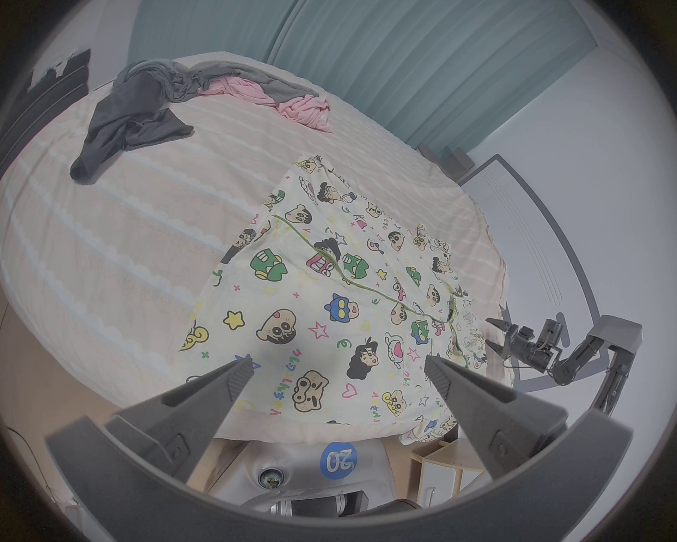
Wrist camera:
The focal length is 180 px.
proximity winner pixel column 440, row 154 vs pixel column 307, row 125: pixel column 307, row 125
depth to pixel column 304, row 283: 238 mm
pixel column 334, row 178 z distance from camera: 363 mm
pixel column 352, row 375 to pixel column 431, row 307 straight line: 239 mm
